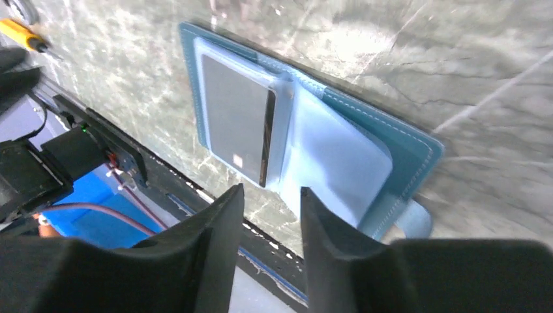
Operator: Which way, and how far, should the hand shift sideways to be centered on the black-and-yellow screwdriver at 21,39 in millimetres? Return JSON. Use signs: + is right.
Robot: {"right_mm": -306}
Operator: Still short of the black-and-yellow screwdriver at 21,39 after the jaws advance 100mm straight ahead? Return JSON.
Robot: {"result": true}
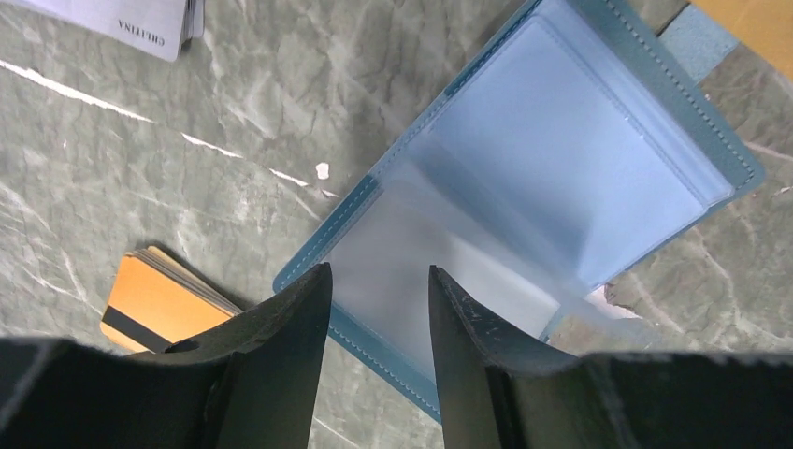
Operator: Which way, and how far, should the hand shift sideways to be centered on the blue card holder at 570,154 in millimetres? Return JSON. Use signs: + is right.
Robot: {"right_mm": 70}
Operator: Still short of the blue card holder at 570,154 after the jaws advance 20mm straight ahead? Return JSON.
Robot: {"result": true}
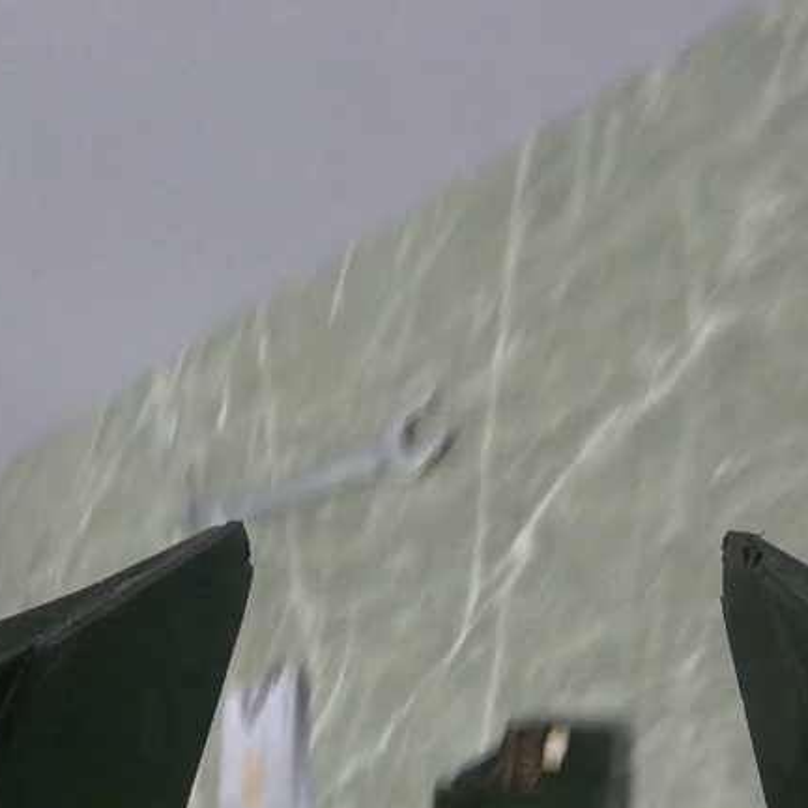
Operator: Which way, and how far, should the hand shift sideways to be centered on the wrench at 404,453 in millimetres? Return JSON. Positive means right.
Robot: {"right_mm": -55}
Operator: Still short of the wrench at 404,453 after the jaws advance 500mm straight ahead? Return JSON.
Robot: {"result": false}
